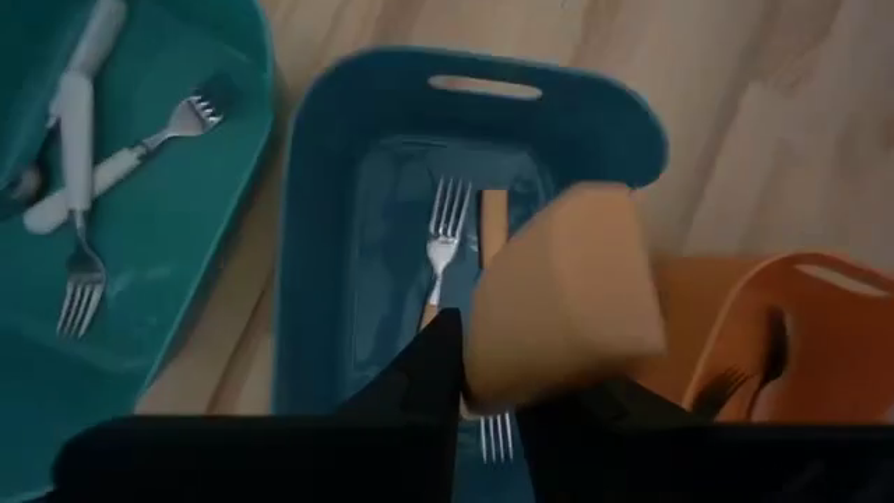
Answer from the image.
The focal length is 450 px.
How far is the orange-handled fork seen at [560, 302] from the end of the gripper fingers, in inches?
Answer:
2.1 in.
